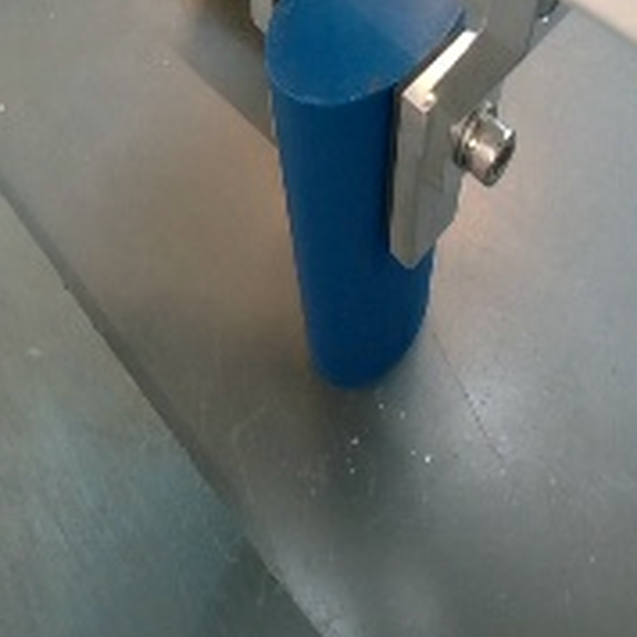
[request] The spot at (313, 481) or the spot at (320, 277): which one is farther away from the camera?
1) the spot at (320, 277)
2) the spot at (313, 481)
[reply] 2
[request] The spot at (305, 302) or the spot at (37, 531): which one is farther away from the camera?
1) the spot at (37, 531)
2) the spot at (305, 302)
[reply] 2
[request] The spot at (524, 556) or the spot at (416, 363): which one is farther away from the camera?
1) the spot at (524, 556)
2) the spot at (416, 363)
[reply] 2
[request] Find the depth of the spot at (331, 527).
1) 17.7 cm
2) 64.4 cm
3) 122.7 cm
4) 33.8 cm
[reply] 1
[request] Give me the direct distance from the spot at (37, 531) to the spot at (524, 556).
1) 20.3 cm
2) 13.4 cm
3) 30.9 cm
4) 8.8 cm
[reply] 2
